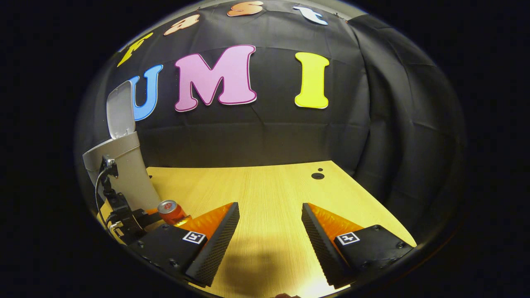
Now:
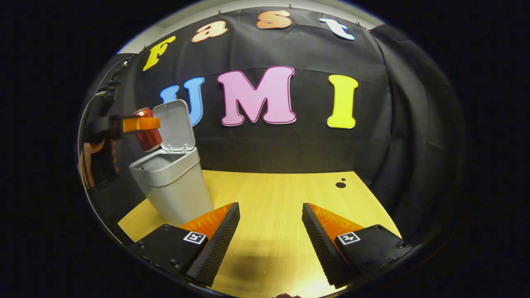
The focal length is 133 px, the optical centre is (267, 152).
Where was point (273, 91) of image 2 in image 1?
[231, 69]
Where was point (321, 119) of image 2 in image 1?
[287, 99]
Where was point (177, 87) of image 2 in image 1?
[138, 77]
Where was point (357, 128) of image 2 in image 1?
[331, 110]
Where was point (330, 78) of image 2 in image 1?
[297, 55]
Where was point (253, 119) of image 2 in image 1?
[208, 101]
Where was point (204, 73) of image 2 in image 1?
[165, 60]
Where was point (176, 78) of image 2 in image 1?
[139, 69]
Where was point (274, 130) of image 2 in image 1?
[232, 112]
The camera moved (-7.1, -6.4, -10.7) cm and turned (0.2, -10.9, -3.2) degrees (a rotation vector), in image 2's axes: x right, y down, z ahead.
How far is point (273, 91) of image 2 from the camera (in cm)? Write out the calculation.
In image 1: (231, 69)
Lens distortion: too large to triangulate
Depth by eye: about 54.7 cm
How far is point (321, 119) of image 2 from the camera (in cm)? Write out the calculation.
In image 1: (287, 99)
Lens distortion: too large to triangulate
Depth by eye: about 60.0 cm
